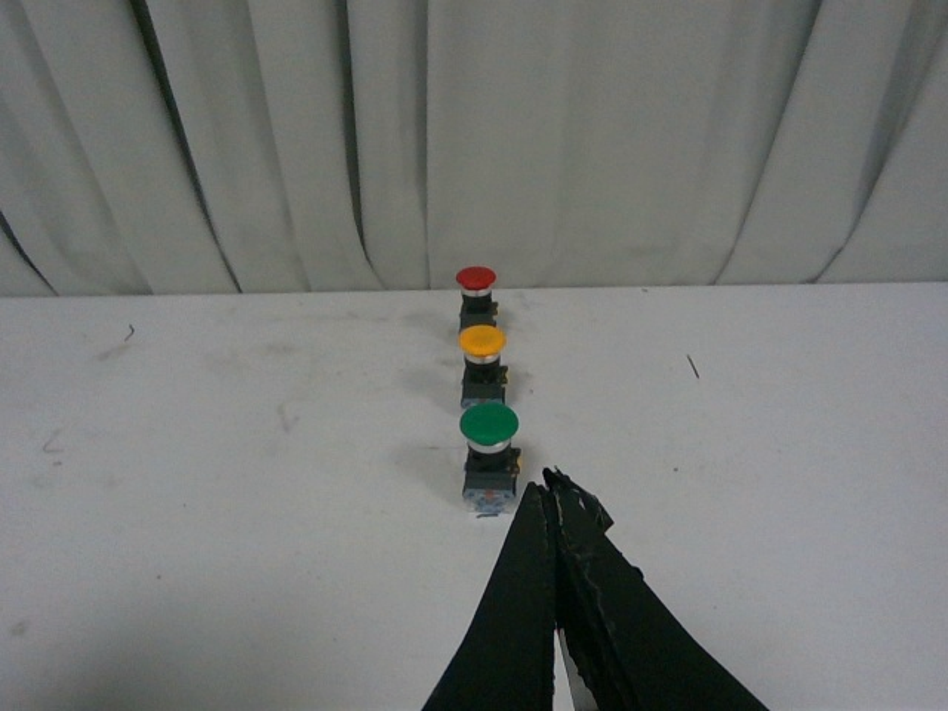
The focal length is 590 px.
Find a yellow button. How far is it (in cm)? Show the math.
Position in the image: (482, 341)
Endpoints: (458, 340), (504, 340)
Apparent size = 504 − 458 = 46 px
Actual size ≈ 3.6 cm
Distance = focal length × actual size ÷ apparent size = 590 × 3.6 ÷ 46 = 46.2 cm
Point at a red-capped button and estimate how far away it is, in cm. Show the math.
Position in the image: (471, 277)
Endpoints: (456, 278), (495, 278)
Apparent size = 495 − 456 = 39 px
Actual size ≈ 3.6 cm
Distance = focal length × actual size ÷ apparent size = 590 × 3.6 ÷ 39 = 54.5 cm
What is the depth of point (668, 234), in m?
0.64
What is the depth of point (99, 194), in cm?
62.0
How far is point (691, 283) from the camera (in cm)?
68.0
